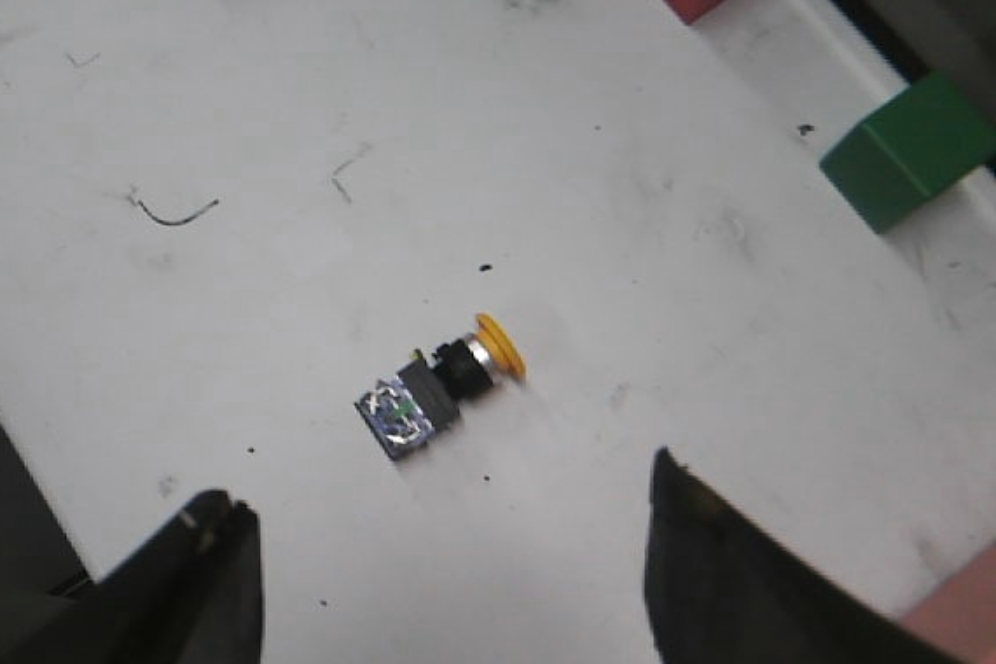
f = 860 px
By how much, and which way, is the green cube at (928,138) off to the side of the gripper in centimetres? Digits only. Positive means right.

22.1

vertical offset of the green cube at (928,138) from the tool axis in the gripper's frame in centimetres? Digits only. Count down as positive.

-0.6

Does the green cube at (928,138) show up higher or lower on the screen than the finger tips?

higher

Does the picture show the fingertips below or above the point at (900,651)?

above

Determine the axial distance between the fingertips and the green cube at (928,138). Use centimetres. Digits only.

30.2

